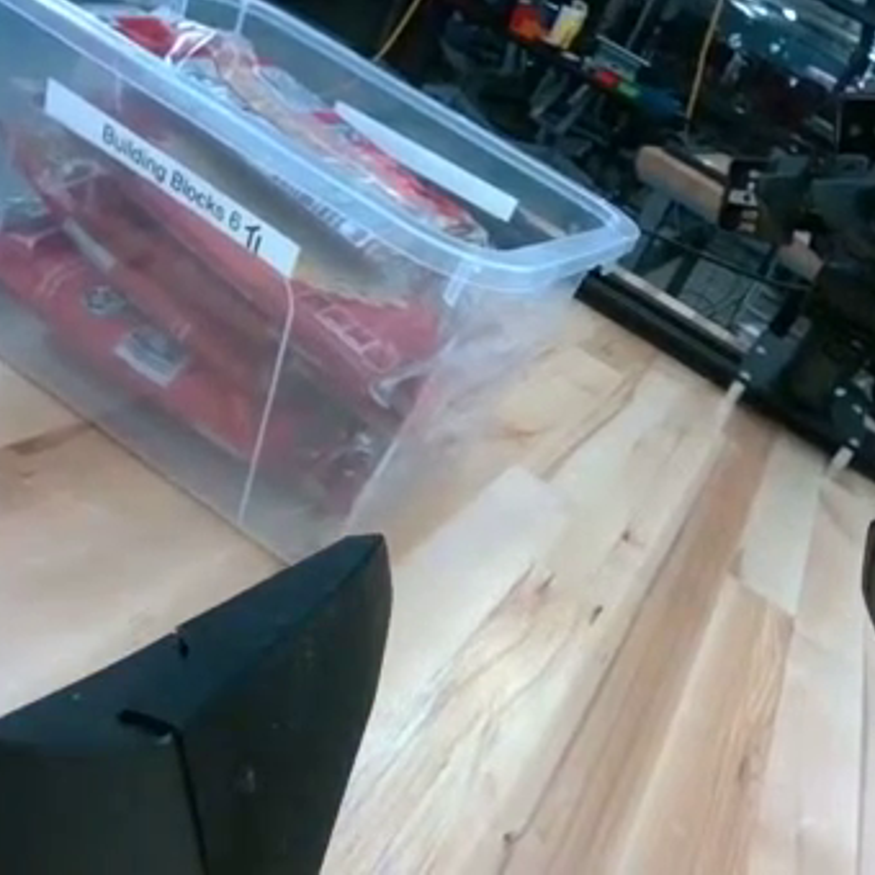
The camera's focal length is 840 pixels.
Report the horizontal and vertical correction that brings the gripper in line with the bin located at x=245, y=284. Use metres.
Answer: Needs 0.115m left and 0.002m up to point at the bin located at x=245, y=284.
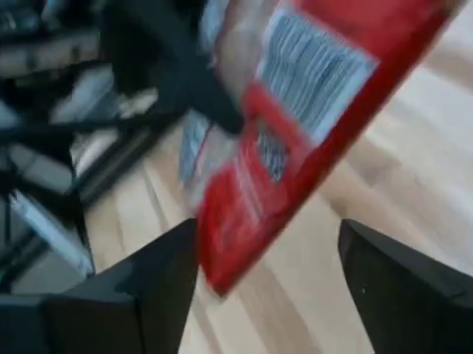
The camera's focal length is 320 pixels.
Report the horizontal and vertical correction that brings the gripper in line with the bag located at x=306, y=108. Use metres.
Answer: Needs 0.012m right and 0.041m up to point at the bag located at x=306, y=108.
